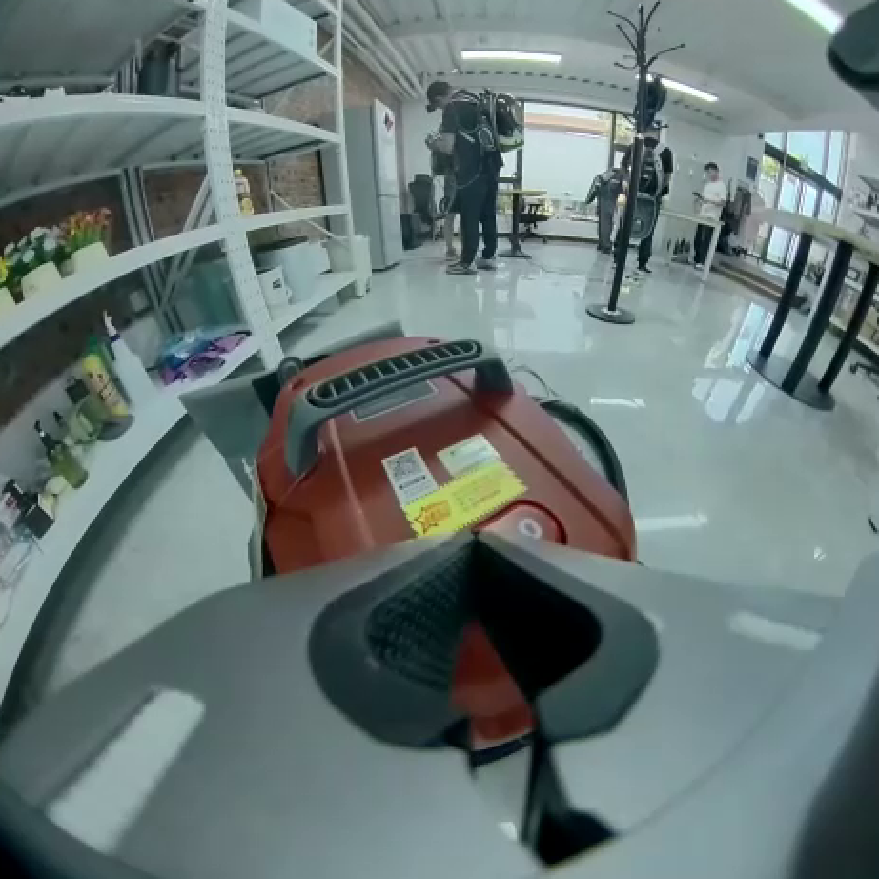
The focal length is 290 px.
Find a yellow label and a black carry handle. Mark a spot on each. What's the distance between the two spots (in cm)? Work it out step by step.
Yellow label: pixel (489, 489), depth ~ 13.8 cm
Black carry handle: pixel (353, 389), depth ~ 13.4 cm
Offset across the image ~ 8.2 cm
Depth offset = 13.8 - 13.4 = 0.4 cm
Distance = sqrt(offset across the image**2 + depth offset**2) = sqrt(8.2**2 + 0.4**2) = 8.2 cm
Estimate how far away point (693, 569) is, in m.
0.444
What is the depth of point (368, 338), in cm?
30.8
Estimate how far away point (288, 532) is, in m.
0.119
